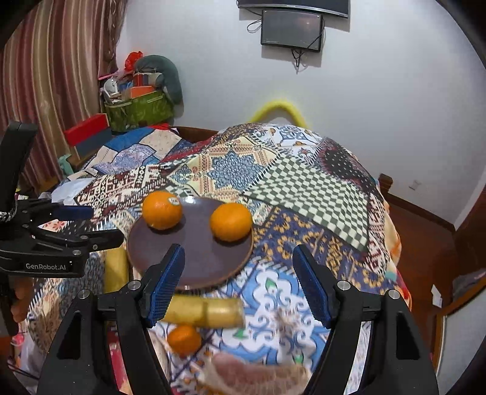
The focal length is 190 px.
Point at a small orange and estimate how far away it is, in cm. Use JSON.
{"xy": [161, 207], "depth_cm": 26.7}
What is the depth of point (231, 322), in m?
0.170
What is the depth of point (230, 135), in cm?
57.5
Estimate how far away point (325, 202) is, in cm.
35.6
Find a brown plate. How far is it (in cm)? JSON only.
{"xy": [211, 259], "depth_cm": 25.2}
